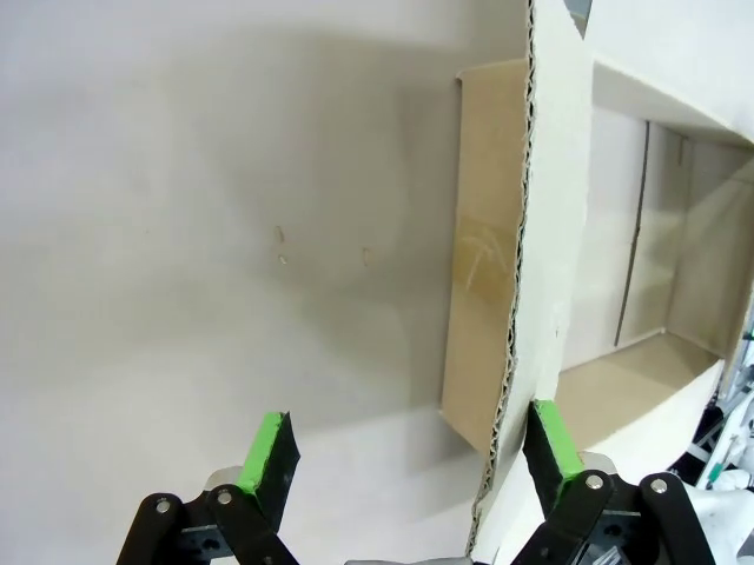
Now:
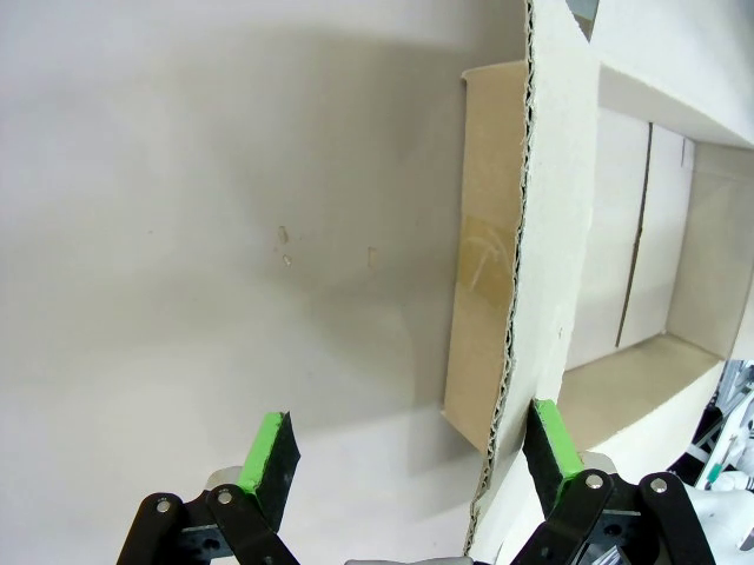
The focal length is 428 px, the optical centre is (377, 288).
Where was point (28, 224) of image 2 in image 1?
[27, 226]
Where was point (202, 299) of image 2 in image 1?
[198, 300]
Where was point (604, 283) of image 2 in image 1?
[602, 281]
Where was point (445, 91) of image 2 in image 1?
[440, 91]
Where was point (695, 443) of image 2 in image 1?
[696, 442]
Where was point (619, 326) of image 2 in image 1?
[617, 325]
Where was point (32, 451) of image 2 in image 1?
[31, 452]
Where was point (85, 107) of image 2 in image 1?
[82, 110]
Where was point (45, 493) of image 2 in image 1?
[44, 494]
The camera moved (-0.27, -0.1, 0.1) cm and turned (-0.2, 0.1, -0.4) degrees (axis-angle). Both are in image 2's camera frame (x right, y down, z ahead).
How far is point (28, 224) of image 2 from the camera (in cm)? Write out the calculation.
Same point in image 1: (27, 226)
Lens distortion: too large to triangulate
Estimated depth ~ 17.0 cm
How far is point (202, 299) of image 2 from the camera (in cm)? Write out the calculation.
Same point in image 1: (198, 300)
Lens distortion: too large to triangulate
Estimated depth ~ 22.4 cm
